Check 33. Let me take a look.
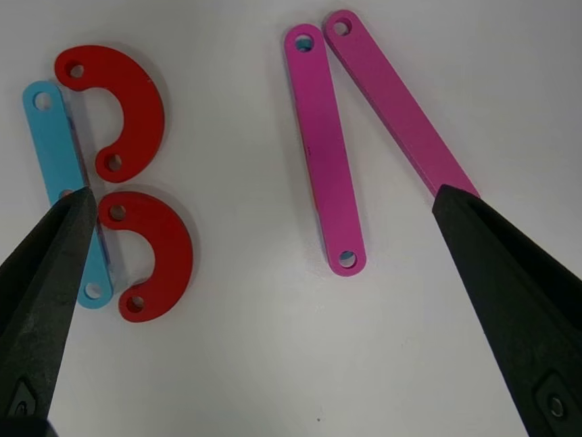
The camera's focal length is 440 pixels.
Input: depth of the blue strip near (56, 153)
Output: 210 mm.
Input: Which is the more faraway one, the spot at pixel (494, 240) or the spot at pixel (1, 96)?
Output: The spot at pixel (1, 96).
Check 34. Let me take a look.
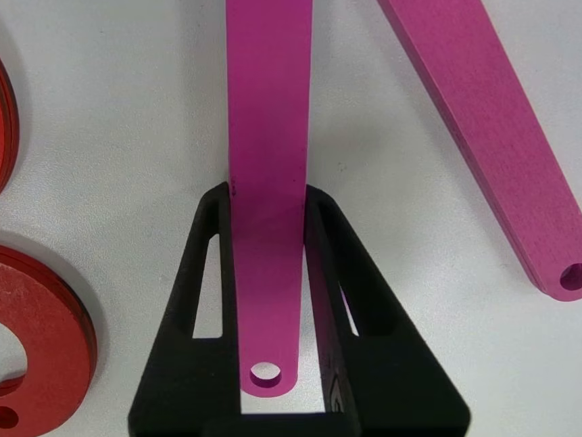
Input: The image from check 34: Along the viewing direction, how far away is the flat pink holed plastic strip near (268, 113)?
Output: 103 mm.
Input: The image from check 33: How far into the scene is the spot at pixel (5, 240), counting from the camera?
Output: 223 mm.
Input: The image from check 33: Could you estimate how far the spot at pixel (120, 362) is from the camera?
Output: 238 mm.
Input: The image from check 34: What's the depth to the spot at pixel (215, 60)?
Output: 111 mm.
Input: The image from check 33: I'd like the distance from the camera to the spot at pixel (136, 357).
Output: 239 mm.
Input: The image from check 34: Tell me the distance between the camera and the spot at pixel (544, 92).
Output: 125 mm.
